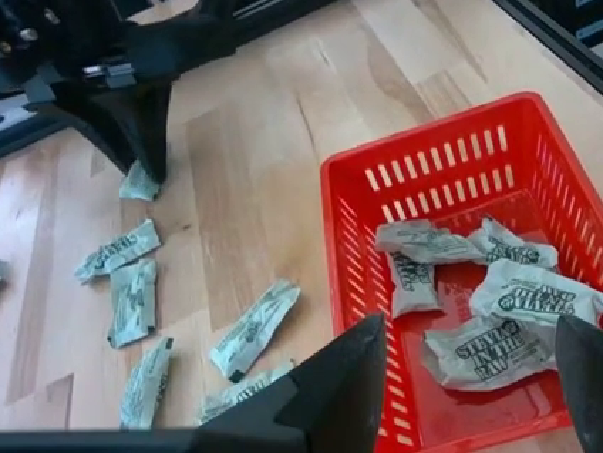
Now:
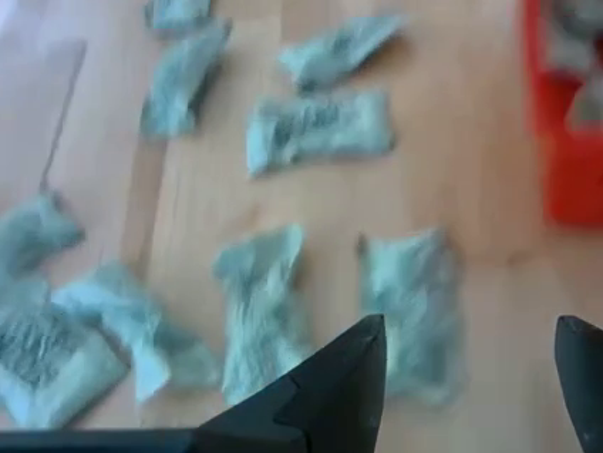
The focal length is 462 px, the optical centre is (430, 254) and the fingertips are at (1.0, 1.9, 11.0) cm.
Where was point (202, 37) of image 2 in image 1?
[155, 347]
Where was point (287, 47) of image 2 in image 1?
[215, 345]
